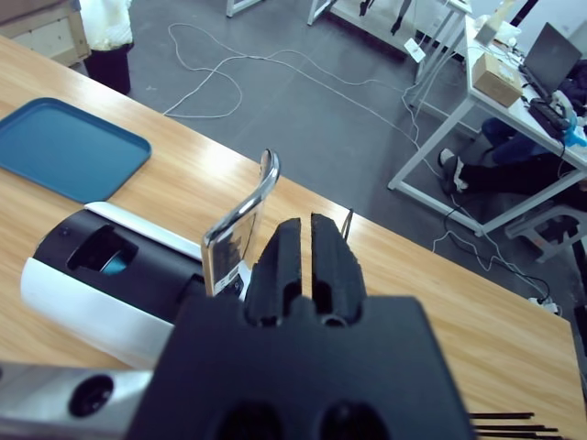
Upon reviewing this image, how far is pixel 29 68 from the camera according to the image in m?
0.520

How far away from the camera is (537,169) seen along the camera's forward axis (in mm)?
1741

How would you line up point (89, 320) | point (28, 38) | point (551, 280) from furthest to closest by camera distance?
point (551, 280), point (28, 38), point (89, 320)

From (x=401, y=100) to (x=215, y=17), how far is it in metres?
1.818

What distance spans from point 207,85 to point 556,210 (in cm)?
250.3

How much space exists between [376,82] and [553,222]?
190.7 centimetres

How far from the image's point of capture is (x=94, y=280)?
19.1 centimetres

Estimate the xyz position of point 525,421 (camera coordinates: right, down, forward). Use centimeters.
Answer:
(40.8, 34.3, 47.9)

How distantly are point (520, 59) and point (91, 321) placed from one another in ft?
8.902

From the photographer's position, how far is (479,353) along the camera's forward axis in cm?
52.0

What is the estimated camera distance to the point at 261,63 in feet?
7.157

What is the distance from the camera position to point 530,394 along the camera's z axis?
51.1 centimetres

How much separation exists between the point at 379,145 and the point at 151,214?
1.969 metres

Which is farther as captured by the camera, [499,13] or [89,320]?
[499,13]

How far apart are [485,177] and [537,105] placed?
0.663m

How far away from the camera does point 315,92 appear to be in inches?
87.21

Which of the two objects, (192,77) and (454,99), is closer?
(192,77)

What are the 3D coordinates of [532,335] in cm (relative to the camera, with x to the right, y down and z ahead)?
(50.6, 22.5, 58.6)

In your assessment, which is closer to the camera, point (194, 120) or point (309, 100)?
point (194, 120)

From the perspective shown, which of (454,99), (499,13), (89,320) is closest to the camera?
(89,320)

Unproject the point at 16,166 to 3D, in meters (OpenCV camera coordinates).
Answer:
(-0.453, -0.107, 0.417)

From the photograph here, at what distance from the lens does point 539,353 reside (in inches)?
22.35

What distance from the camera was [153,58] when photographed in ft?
5.954
